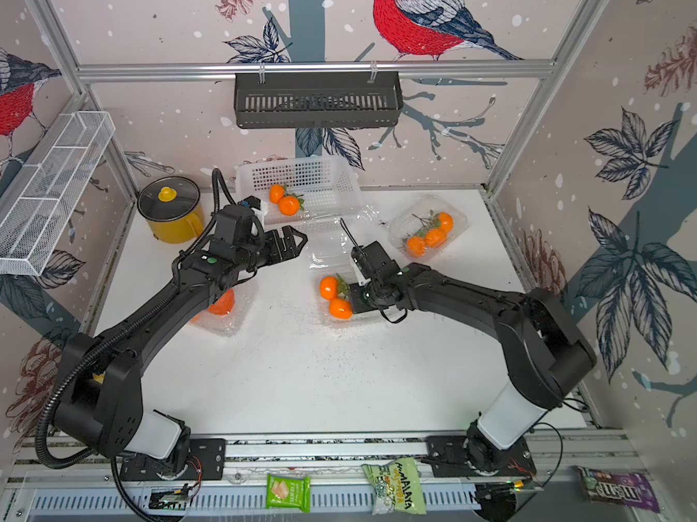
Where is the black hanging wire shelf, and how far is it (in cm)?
(262, 102), 95.5 cm
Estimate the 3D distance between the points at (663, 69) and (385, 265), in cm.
58.8
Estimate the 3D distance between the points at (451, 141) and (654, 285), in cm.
61.3
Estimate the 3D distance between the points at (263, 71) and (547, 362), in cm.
80.8
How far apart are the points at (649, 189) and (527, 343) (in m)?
0.47
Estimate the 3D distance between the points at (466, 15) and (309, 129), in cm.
47.9
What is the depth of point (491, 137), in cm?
113.2
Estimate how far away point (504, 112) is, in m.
1.07
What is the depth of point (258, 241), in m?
0.74
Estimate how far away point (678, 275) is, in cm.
63.4
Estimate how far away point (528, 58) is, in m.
0.95
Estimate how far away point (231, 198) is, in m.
0.76
